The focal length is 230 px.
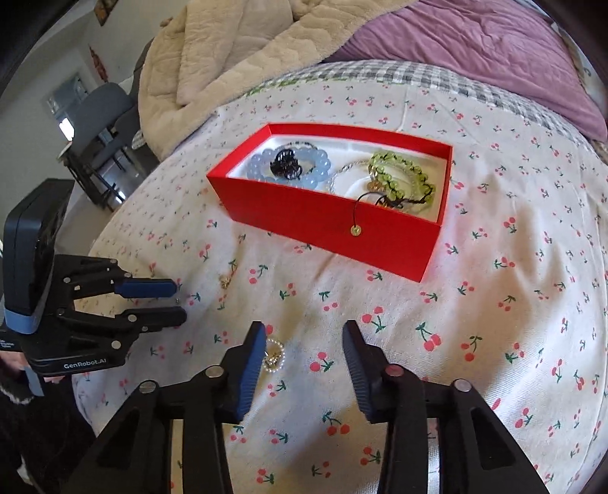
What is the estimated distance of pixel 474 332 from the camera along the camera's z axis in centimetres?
11.0

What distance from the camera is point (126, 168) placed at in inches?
76.68

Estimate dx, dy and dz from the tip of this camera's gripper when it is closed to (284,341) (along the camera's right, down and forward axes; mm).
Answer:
(-14, 11, 15)

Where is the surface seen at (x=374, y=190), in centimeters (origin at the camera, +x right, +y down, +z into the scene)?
(4.8, -5.3, 15.1)

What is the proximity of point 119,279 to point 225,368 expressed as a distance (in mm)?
157

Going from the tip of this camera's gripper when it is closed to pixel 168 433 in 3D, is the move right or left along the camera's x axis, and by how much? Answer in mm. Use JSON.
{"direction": "left", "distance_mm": 46}

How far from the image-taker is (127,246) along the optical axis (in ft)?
0.853

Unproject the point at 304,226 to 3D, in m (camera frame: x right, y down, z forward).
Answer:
(-0.001, -0.028, 0.161)

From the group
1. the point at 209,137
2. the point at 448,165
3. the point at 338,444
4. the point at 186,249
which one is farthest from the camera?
the point at 209,137

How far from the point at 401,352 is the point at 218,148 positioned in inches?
14.26

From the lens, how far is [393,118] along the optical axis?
0.253 m

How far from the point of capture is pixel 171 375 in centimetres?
14.5

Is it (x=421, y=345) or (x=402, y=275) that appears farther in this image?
(x=402, y=275)

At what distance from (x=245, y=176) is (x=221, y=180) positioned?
2.7cm

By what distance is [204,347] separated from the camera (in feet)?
0.509

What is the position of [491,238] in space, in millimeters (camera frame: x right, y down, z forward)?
(147, -23, 140)

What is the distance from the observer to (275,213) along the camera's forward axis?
6.58 inches

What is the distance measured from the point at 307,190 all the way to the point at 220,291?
104 millimetres

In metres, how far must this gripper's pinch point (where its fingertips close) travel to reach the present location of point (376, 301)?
0.048

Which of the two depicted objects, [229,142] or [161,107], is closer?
[229,142]

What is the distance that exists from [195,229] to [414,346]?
0.712ft

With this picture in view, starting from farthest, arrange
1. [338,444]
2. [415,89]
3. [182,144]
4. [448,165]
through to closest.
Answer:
[182,144]
[415,89]
[448,165]
[338,444]

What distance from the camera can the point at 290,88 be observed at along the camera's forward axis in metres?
0.324

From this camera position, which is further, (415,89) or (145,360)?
(415,89)

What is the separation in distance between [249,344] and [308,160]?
0.480 feet

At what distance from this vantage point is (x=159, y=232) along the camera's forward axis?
0.799 feet

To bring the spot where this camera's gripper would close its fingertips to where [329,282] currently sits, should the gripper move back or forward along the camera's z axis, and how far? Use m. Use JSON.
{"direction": "forward", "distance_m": 0.027}
